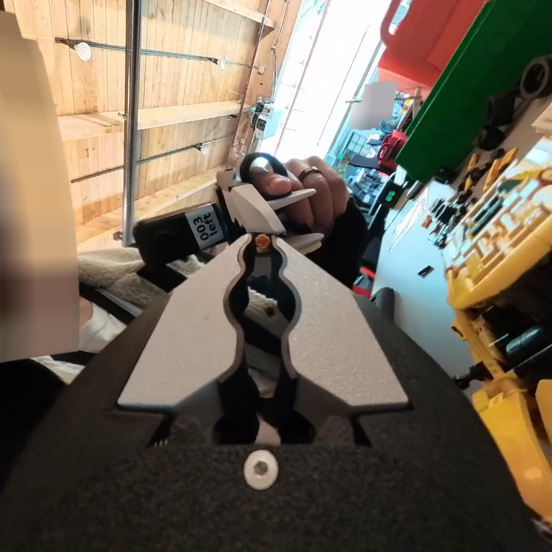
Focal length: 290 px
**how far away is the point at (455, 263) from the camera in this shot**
Around 180 millimetres

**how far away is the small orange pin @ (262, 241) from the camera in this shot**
Around 138 millimetres

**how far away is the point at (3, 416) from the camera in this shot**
Around 240 millimetres

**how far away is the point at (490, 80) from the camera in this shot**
Around 442 millimetres

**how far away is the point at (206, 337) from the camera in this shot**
Around 80 millimetres

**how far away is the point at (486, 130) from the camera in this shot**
Around 405 millimetres

